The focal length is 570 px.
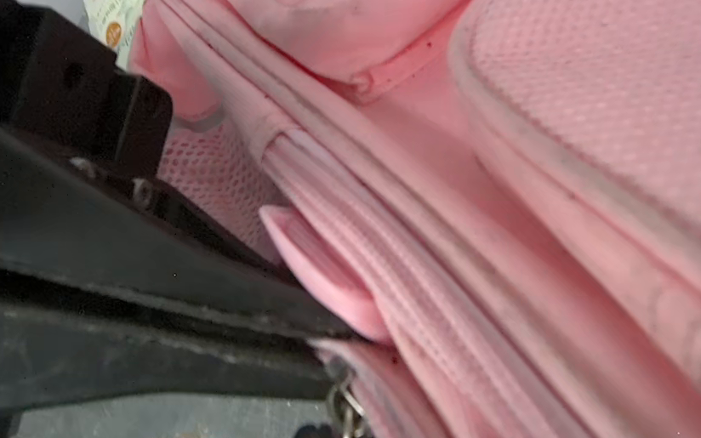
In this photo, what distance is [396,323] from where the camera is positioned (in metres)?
0.085

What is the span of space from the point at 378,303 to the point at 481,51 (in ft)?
0.137

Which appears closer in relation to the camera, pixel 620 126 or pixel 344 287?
pixel 620 126

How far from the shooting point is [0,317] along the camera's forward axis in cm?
9.1

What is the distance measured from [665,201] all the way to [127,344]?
0.259 ft

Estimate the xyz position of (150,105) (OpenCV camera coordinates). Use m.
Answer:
(-0.054, -0.029, 0.150)

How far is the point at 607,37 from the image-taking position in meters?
0.082

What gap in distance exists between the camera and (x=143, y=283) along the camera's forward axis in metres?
0.095

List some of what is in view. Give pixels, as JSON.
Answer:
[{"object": "metal zipper ring", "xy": [346, 412]}]

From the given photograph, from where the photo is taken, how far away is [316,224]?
10.0cm

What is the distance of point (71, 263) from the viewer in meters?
0.094

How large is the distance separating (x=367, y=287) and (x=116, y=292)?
0.041m

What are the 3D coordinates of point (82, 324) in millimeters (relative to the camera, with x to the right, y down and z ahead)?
(-43, 15, 93)

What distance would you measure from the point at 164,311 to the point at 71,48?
7.0cm

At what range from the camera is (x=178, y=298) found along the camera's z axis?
0.096 meters

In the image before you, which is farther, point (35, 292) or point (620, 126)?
point (35, 292)

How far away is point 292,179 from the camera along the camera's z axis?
10.7cm
